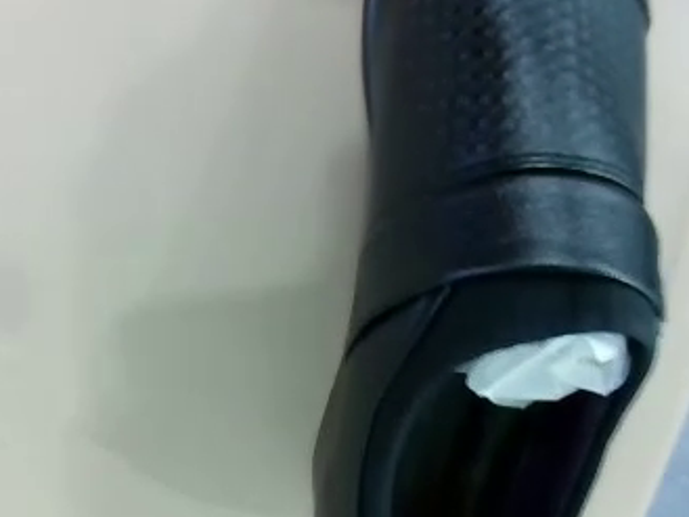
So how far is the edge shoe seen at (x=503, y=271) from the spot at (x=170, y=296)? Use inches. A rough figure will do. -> 5 in
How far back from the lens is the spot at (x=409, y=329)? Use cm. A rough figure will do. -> 17 cm
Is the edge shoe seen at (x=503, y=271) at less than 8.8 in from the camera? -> yes
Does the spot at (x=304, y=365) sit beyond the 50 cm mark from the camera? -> no
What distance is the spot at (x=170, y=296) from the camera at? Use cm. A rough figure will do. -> 24 cm
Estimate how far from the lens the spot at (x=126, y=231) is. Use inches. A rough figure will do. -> 9 in
